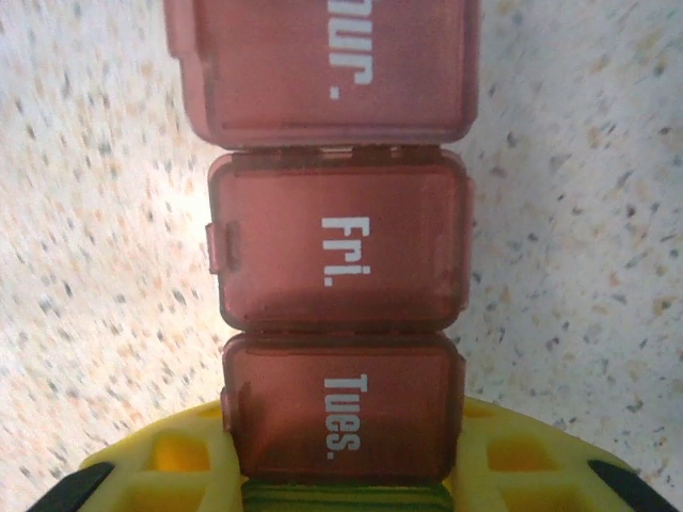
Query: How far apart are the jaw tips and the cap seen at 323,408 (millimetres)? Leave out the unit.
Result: 27
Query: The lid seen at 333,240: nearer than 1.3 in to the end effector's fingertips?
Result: No.
